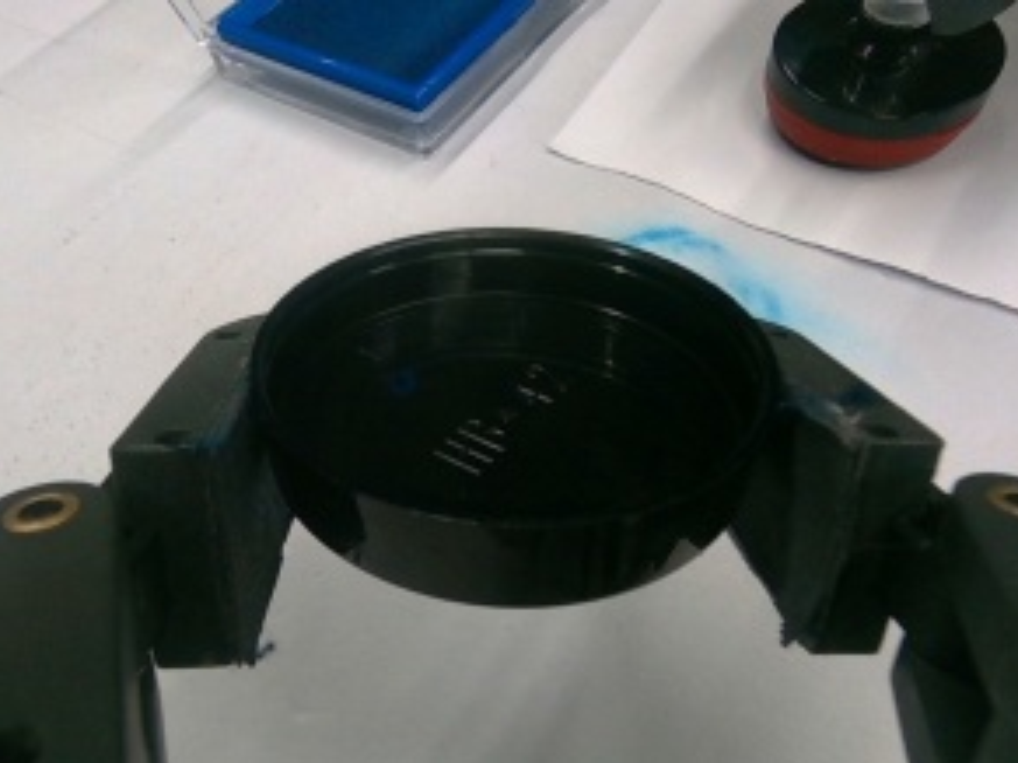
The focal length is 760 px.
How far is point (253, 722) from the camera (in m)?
0.140
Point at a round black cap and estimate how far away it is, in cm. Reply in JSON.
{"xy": [512, 376], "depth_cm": 9.8}
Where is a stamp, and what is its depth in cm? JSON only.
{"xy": [883, 82], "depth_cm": 17.8}
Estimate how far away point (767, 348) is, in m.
0.087
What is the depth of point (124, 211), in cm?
21.9
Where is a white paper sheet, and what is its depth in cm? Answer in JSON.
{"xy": [1012, 194], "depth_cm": 18.4}
